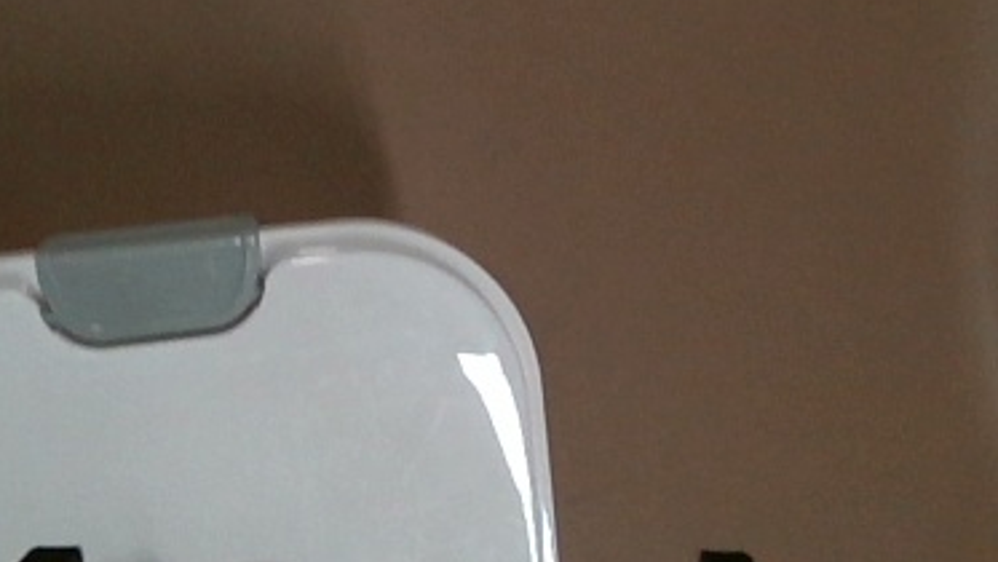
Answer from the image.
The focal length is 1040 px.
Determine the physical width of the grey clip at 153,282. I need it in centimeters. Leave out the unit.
3.2
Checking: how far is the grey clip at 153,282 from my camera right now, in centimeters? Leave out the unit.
30.5
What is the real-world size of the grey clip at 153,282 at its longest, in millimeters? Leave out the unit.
62
